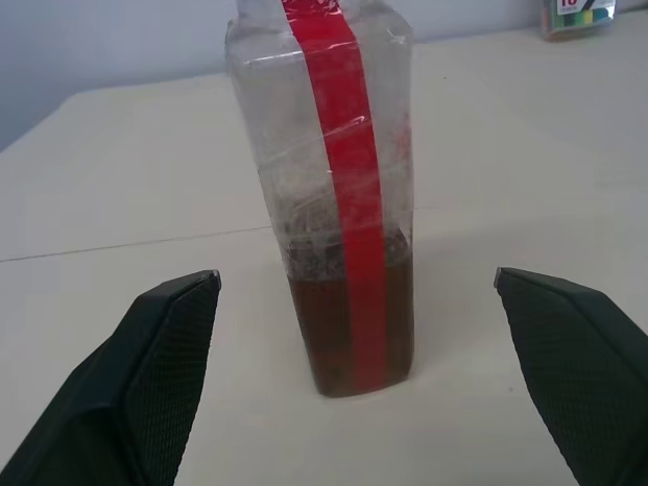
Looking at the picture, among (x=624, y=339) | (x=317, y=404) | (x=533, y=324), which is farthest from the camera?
(x=317, y=404)

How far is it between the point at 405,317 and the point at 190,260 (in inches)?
6.06

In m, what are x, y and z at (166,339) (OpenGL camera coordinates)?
(-0.027, -0.016, -0.070)

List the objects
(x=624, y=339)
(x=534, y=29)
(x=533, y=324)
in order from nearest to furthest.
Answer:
(x=624, y=339), (x=533, y=324), (x=534, y=29)

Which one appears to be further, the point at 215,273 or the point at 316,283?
the point at 316,283

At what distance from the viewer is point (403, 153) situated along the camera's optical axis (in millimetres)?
126

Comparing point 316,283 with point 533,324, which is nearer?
point 533,324

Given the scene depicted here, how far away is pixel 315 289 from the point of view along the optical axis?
0.470ft

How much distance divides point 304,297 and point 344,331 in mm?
20

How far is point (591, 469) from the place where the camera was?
68 millimetres

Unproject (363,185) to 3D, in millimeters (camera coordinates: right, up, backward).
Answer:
(12, 18, -126)

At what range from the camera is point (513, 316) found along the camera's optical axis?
0.095 meters

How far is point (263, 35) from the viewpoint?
112mm

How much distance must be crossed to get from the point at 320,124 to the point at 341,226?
0.033 metres

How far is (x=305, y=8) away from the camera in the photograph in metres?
0.113

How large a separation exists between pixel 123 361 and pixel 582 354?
0.074 meters

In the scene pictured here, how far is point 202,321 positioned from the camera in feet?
0.292

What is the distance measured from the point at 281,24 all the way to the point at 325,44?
0.016 metres

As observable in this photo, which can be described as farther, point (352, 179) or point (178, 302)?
point (352, 179)

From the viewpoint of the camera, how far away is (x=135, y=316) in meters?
0.071

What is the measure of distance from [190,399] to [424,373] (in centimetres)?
12.0

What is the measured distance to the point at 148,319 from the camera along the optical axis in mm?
70

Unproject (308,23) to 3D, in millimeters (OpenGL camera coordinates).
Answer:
(-4, 60, -111)
